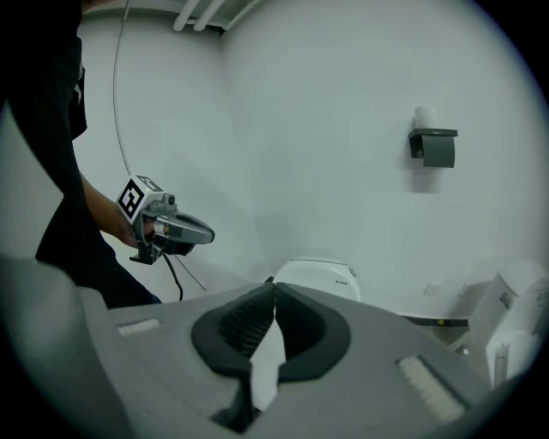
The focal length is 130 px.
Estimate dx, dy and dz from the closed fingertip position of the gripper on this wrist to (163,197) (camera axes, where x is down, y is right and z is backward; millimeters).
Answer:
(-95, -214, -102)

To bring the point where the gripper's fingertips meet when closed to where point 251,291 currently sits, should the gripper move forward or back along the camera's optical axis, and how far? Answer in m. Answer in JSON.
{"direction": "back", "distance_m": 0.019}

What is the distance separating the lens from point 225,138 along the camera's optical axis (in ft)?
2.828

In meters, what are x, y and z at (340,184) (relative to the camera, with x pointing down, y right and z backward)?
(-0.170, 0.330, -0.592)

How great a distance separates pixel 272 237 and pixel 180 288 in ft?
2.462

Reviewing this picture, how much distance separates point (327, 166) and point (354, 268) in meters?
0.603

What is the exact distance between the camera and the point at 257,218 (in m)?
1.073

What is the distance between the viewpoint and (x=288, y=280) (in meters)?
0.580

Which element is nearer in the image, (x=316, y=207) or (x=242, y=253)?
(x=316, y=207)

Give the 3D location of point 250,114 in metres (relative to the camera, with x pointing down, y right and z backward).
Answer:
(-0.735, -0.167, -0.757)

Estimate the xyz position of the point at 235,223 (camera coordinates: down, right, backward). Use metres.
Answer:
(0.035, -0.304, -0.979)

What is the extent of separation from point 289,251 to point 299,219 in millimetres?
300

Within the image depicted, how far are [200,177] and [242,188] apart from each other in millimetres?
342

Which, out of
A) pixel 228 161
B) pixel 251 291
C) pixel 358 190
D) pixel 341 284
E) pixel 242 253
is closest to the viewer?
pixel 251 291

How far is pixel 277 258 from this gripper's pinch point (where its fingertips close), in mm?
1029

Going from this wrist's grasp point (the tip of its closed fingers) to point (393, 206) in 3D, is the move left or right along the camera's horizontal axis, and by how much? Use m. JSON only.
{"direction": "right", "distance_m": 0.544}

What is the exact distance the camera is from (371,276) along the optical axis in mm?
612

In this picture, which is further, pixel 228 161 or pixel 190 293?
pixel 228 161

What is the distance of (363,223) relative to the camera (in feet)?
1.896

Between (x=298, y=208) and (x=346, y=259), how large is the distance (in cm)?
42.5

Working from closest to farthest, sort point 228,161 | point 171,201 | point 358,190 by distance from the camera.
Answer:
point 171,201
point 358,190
point 228,161

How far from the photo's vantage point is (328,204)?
26.26 inches

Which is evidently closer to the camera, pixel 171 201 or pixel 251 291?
pixel 251 291

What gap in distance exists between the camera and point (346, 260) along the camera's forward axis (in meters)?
0.694

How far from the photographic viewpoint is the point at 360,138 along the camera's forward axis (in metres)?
0.459

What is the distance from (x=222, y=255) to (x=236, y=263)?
0.149 m

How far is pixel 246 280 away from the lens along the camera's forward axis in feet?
3.473
